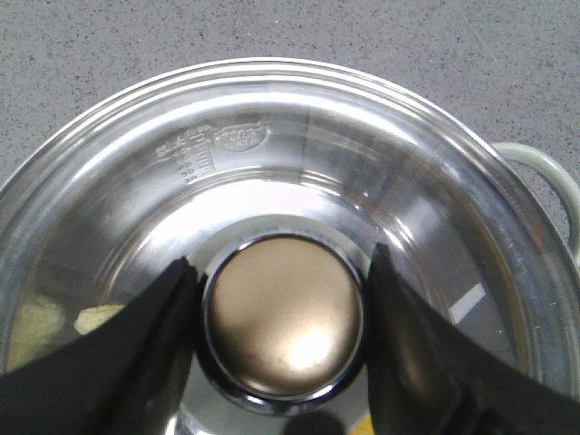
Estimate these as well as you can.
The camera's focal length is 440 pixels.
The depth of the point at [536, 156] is 221 mm.
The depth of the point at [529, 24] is 411 mm.
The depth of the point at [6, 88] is 353 mm.
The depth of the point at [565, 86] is 387 mm.
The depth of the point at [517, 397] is 67 mm.
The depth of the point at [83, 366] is 69 mm.
